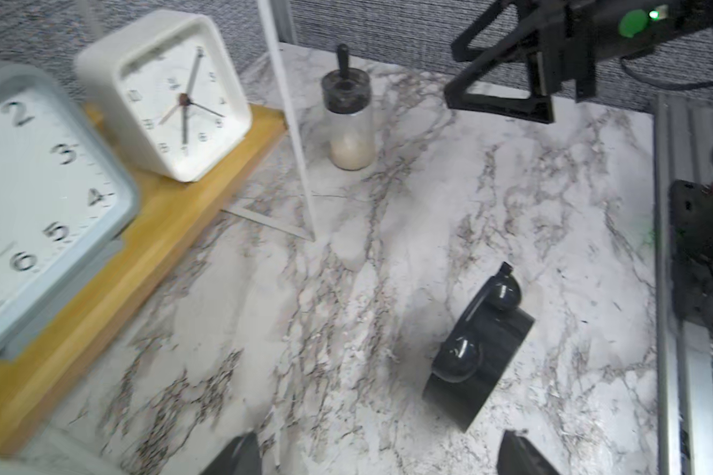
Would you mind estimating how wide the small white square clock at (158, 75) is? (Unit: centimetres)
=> 9.2 cm wide.
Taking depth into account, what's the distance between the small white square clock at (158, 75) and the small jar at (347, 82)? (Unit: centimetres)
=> Looks like 25.1 cm.
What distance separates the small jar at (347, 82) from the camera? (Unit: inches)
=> The small jar at (347, 82) sits about 17.1 in away.
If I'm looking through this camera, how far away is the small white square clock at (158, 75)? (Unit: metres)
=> The depth is 0.225 m.
